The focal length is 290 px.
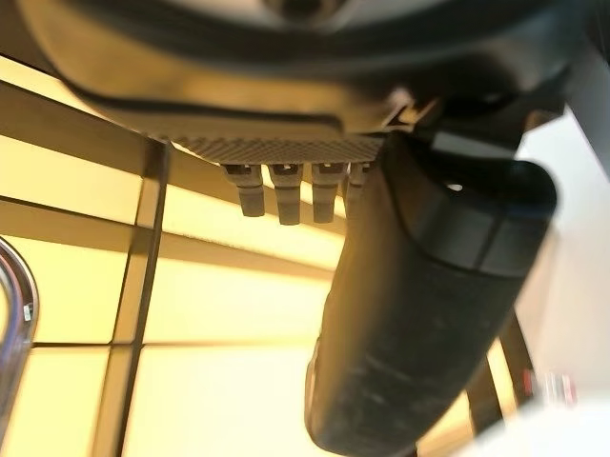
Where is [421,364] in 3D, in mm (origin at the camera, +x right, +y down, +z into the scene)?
(23, 27, 65)

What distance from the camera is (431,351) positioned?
0.205 feet

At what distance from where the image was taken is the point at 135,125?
0.205 ft

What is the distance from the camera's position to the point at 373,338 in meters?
0.067

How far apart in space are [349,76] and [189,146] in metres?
0.047

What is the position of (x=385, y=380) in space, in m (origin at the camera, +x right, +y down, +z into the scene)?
(0.016, 0.034, 0.071)

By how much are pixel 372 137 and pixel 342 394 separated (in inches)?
2.69

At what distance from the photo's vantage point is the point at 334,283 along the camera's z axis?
81mm

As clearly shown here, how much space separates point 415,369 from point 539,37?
6.4 centimetres

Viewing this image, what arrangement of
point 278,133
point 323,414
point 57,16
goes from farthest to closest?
point 323,414, point 278,133, point 57,16

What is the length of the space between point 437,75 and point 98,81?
5.8 cm

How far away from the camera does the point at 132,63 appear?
0.049 meters

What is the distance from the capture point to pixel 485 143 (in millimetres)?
50

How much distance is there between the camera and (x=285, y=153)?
78 millimetres

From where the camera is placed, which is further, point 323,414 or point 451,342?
point 323,414

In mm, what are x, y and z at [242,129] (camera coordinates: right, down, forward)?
(-17, -25, 65)

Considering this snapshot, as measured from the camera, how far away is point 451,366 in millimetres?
63

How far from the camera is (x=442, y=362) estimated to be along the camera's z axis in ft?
0.208

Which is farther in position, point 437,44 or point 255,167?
point 255,167

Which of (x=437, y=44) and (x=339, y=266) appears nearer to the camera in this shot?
(x=437, y=44)

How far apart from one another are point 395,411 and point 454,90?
74 mm

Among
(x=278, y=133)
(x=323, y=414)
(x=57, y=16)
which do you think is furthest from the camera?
(x=323, y=414)
